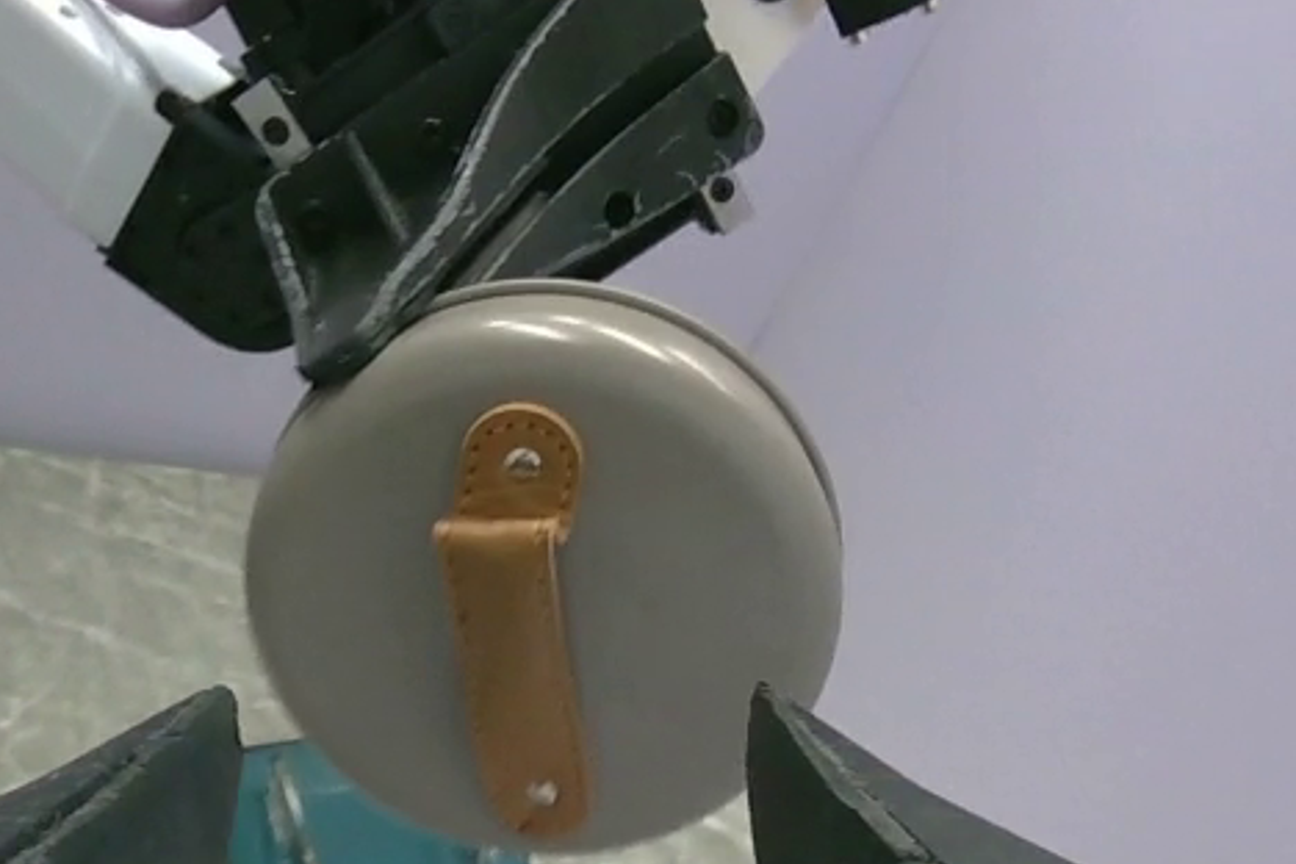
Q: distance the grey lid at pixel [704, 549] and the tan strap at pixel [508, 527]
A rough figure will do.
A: 3 cm
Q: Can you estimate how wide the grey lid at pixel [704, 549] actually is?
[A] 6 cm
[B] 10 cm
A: [B] 10 cm
